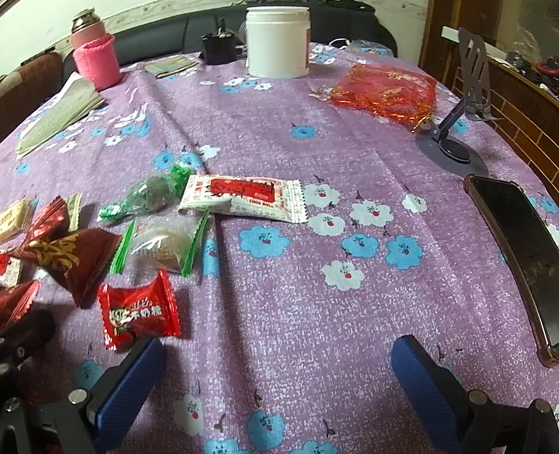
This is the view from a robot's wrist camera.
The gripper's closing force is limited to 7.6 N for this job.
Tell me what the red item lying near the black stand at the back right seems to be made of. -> It seems to be made of thin, crinkly, see-through plastic or mesh.
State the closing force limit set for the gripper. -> 7.6 N
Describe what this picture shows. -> Several wrapped candies lie on a purple flowered cloth in front of a gripper, with a phone, a black stand, a white container and other items around the table.
I want to know how far the white pack at (x=245, y=197) is from the camera. -> 15.3cm.
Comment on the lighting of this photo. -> Fairly bright and even
